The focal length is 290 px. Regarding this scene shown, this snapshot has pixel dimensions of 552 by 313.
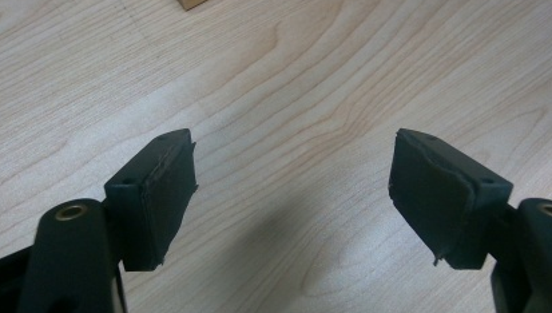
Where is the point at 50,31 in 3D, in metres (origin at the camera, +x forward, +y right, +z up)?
(0.166, -0.131, 0.072)

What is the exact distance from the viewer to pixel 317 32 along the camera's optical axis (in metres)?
0.176

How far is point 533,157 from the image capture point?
161 mm

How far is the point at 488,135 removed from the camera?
163 mm

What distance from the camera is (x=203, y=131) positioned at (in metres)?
0.154

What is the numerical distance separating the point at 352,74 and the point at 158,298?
154mm

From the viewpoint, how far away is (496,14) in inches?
7.40

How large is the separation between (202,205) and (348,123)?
0.291 ft

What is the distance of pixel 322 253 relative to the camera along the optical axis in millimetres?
140

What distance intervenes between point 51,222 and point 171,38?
13.4cm

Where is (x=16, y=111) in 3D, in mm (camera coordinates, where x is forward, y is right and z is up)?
(151, -137, 24)

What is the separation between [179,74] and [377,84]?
0.372ft

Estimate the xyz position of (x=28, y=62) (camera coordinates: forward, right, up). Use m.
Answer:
(0.160, -0.138, 0.053)

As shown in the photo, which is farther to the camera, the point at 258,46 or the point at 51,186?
the point at 258,46

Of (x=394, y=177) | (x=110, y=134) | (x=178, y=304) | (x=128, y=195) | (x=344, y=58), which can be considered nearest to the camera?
(x=128, y=195)

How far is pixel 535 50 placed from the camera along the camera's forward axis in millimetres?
181

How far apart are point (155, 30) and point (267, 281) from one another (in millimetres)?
153

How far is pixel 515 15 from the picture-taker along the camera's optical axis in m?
0.188

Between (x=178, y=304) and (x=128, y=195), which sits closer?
(x=128, y=195)

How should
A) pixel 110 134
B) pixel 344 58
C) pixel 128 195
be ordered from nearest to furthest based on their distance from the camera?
pixel 128 195 < pixel 110 134 < pixel 344 58

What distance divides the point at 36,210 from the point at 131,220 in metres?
0.103

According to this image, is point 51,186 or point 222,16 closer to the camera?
point 51,186

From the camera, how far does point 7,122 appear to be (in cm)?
15.0
